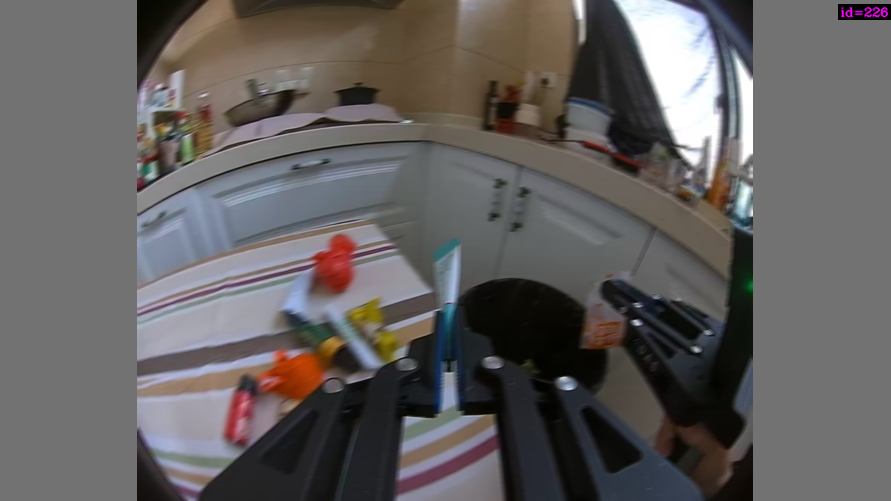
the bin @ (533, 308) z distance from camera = 0.45 m.
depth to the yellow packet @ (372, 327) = 0.21 m.
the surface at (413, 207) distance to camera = 0.89 m.
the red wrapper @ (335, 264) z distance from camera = 0.25 m.
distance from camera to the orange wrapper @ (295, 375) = 0.14 m.
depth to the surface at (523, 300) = 0.45 m.
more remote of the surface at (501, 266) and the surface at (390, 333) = The surface at (501, 266).
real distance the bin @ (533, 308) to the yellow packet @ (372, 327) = 0.35 m.
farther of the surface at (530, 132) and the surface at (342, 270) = The surface at (530, 132).
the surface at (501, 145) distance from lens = 0.53 m.
